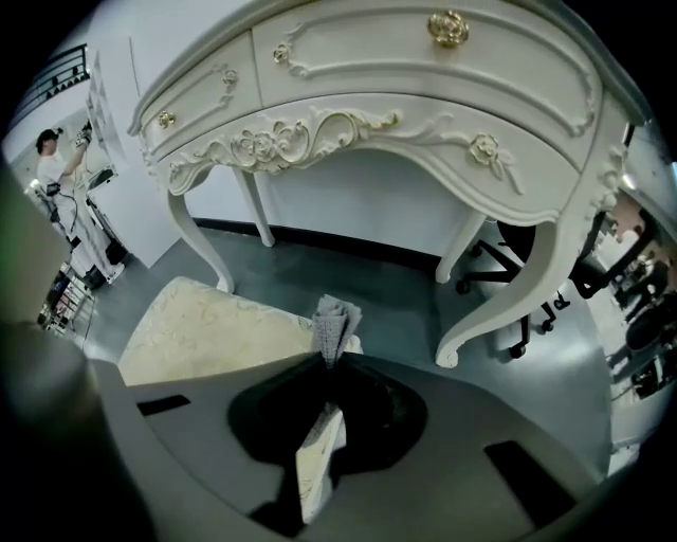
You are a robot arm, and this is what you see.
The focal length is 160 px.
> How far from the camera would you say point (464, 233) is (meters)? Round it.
Approximately 0.47 m.
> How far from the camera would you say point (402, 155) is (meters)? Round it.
Approximately 0.14 m.
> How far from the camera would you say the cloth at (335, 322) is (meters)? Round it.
Approximately 0.11 m.
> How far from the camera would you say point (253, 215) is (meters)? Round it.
Approximately 0.74 m.
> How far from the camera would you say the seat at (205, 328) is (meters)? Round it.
Approximately 0.16 m.
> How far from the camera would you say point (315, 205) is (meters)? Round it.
Approximately 0.72 m.
